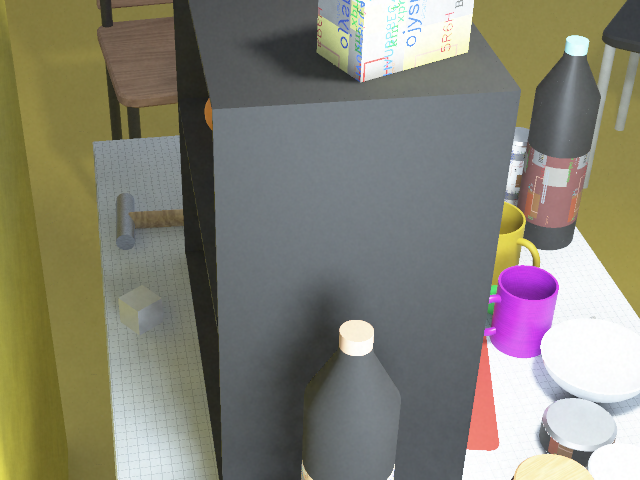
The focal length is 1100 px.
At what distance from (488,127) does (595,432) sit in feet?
1.518

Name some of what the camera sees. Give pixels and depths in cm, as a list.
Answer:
- bottle [559, 148]: 150.3 cm
- block [140, 310]: 139.6 cm

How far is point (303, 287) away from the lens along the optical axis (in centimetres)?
101.8

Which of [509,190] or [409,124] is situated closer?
[409,124]

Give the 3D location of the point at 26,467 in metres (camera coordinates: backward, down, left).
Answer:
(-1.349, 0.279, 0.360)

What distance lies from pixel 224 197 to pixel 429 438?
386mm

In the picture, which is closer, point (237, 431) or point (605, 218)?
point (237, 431)

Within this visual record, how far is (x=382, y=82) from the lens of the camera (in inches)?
37.18

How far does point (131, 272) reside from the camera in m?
1.525

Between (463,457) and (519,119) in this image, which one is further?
(519,119)

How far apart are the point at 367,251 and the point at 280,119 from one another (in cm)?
16.5

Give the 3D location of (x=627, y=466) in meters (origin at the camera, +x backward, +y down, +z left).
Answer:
(-1.116, 0.230, -0.312)

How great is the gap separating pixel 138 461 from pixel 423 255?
0.438m

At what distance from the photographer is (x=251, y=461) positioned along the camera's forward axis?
1.136 metres

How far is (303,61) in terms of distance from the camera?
973 millimetres

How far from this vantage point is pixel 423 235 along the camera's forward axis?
100.9 centimetres

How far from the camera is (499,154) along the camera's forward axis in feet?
3.191

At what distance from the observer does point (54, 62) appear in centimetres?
360.4
